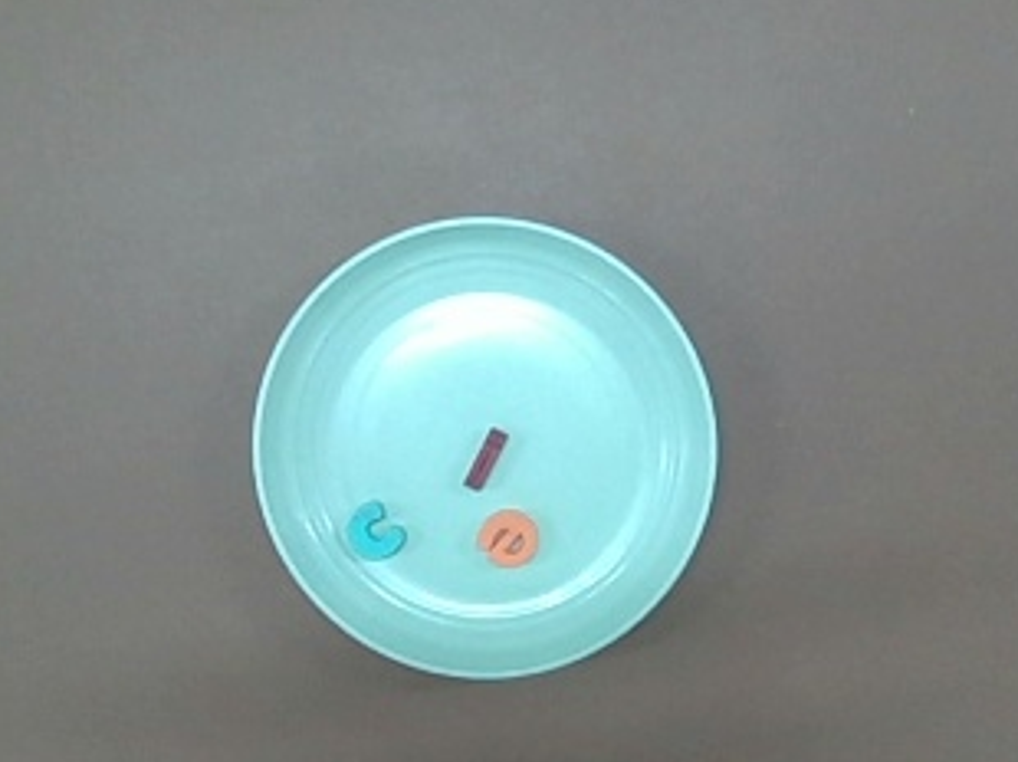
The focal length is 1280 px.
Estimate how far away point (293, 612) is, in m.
0.573
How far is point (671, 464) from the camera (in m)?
0.559
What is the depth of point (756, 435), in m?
0.572
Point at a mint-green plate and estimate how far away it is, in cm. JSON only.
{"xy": [467, 330], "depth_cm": 55.6}
